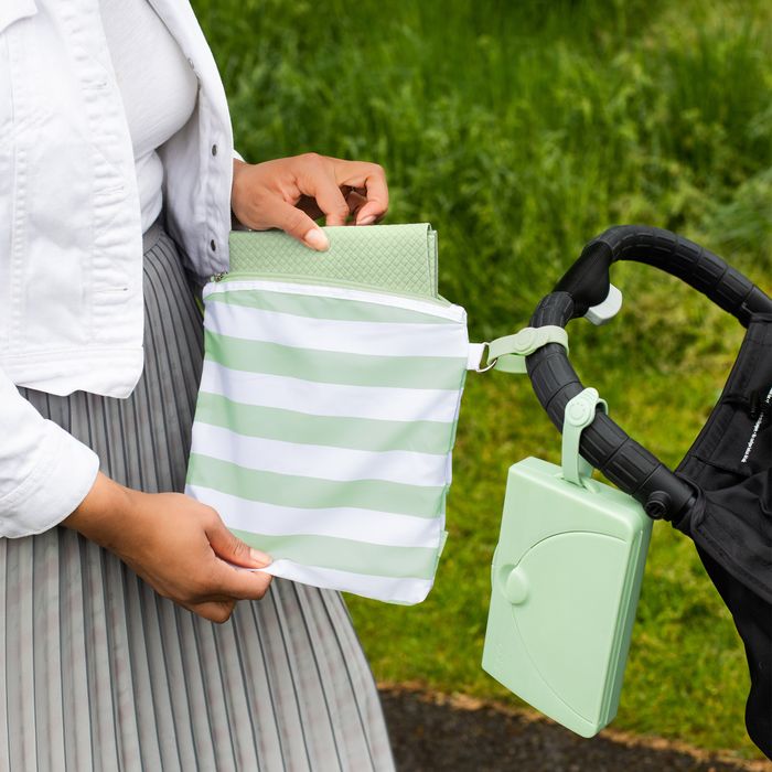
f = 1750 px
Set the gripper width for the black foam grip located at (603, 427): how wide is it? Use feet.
0.1 feet

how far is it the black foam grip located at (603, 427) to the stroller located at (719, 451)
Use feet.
0.5 feet

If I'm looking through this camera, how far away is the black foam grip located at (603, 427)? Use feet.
4.8 feet

